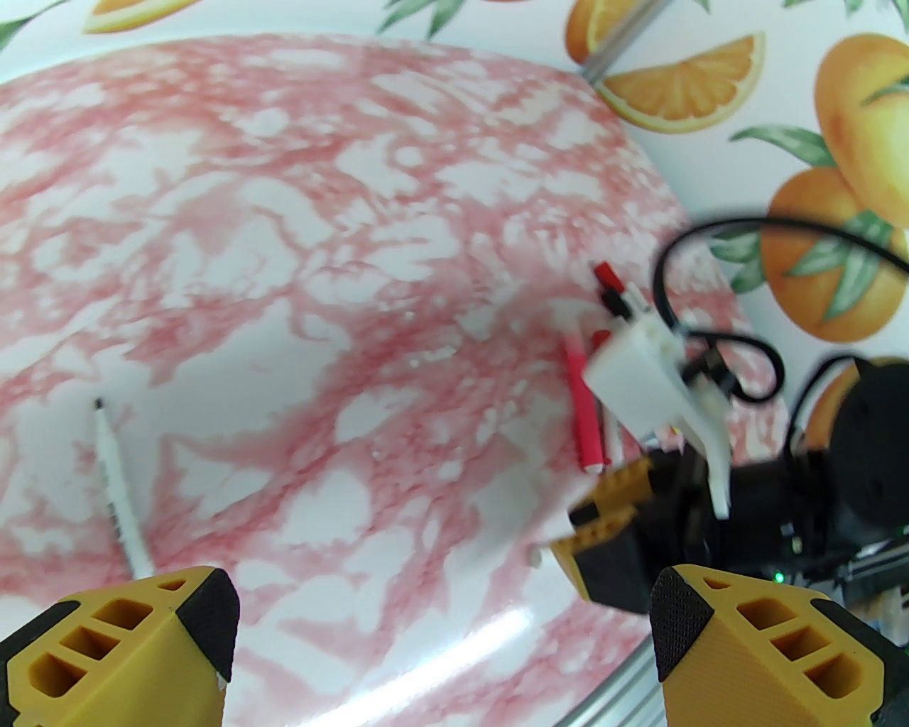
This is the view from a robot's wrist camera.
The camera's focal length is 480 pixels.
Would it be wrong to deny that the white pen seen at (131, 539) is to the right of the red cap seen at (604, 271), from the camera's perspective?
no

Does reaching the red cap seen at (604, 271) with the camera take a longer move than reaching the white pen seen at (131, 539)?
yes

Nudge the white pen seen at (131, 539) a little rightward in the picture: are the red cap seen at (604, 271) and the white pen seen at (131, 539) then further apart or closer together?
closer together

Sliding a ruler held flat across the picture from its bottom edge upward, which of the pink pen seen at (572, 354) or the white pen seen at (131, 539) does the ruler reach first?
the white pen

